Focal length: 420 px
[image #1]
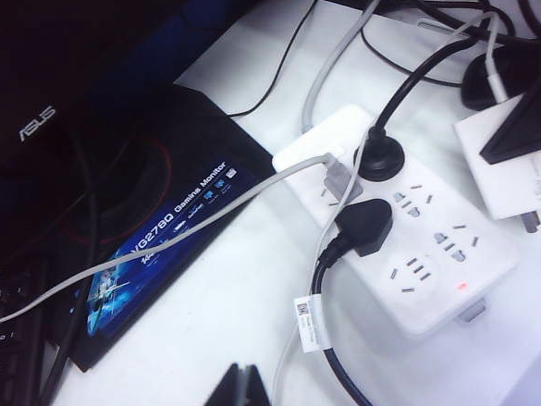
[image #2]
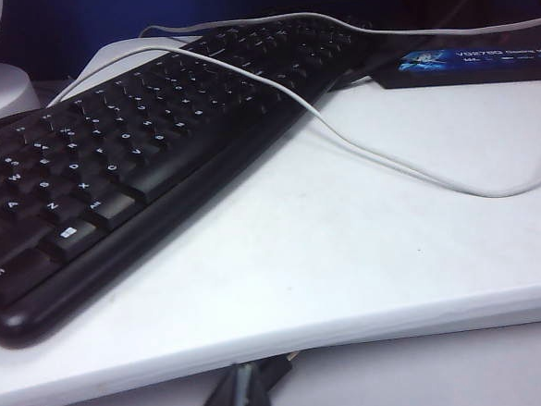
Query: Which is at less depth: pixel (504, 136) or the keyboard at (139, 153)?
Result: the keyboard at (139, 153)
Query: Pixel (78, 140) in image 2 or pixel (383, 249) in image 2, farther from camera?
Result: pixel (78, 140) in image 2
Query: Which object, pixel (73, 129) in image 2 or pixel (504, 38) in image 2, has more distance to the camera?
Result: pixel (504, 38) in image 2
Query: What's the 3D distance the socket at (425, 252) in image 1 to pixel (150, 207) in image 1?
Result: 24.2 cm
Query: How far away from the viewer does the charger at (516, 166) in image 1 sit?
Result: 24.2 cm
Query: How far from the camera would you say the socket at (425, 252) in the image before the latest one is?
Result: 27.8 cm
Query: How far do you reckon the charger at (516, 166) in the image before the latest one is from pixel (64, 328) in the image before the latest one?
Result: 35.4 cm
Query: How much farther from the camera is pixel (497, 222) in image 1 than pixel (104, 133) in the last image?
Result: 4.3 cm
